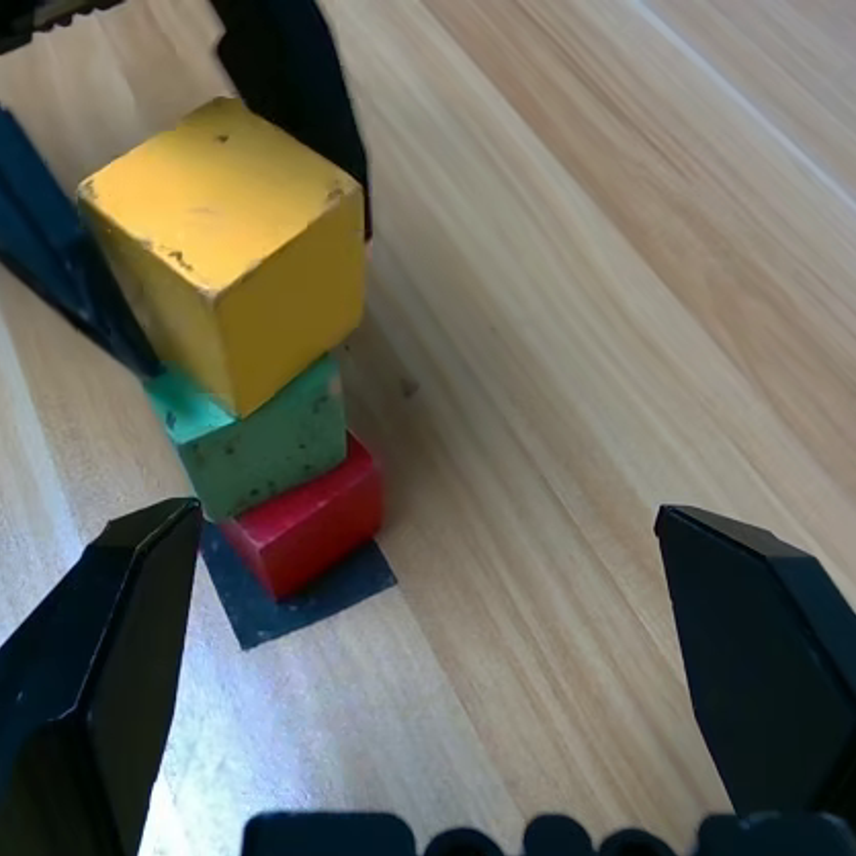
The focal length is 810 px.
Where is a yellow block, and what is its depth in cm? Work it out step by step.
Position in the image: (230, 230)
Endpoints: (167, 133), (317, 358)
Size in the image = √((317 − 167)² + (358 − 133)²) = 270 px
Real size ≈ 5.5 cm
Depth = focal length × real size / size in the image = 810 × 5.5 / 270 = 16.5 cm
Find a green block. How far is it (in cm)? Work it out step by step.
Position in the image: (242, 461)
Endpoints: (179, 452), (338, 376)
Size in the image = √((338 − 179)² + (452 − 376)²) = 176 px
Real size ≈ 4.0 cm
Depth = focal length × real size / size in the image = 810 × 4.0 / 176 = 18.4 cm
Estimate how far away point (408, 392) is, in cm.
27.6
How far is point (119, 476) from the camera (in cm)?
26.3
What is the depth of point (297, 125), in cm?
18.0
